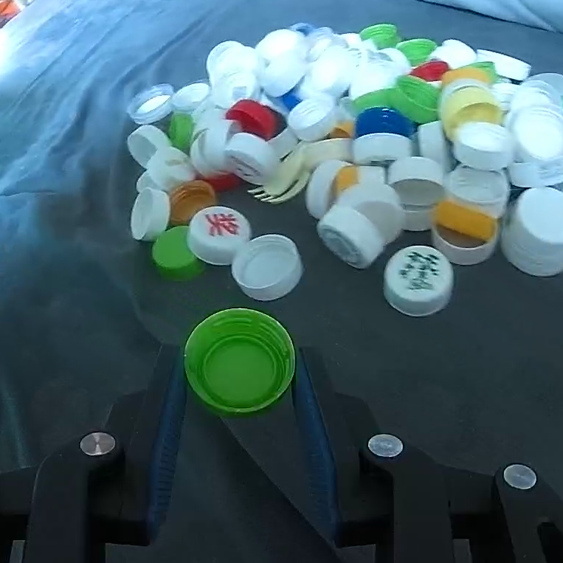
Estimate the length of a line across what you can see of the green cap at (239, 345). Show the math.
Physical size ~ 2.8 cm
Edge pixels: (239, 308), (239, 415)
Size in the image = 415 - 308 = 107 px
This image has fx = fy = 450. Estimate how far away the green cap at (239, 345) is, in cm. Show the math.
Distance = focal length * physical size / size in the image = 450 * 2.8 / 107 = 11.8 cm
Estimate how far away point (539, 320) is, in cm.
15.2
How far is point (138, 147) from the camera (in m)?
0.288
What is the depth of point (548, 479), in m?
0.113
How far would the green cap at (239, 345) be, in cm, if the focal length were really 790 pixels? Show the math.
Distance = focal length * physical size / size in the image = 790 * 2.8 / 107 = 20.7 cm
